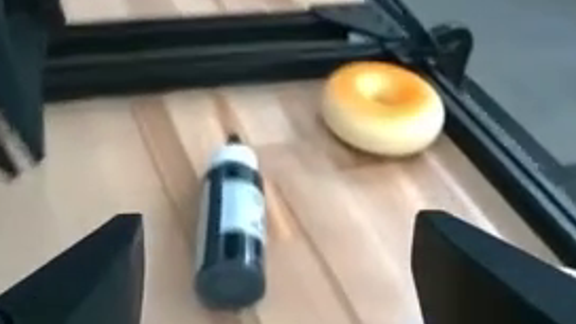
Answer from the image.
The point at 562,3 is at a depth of 2.99 m.
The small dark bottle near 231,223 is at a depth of 0.35 m.
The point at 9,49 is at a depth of 0.20 m.
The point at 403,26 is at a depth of 0.56 m.
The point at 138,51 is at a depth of 0.50 m.
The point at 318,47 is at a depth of 0.53 m.
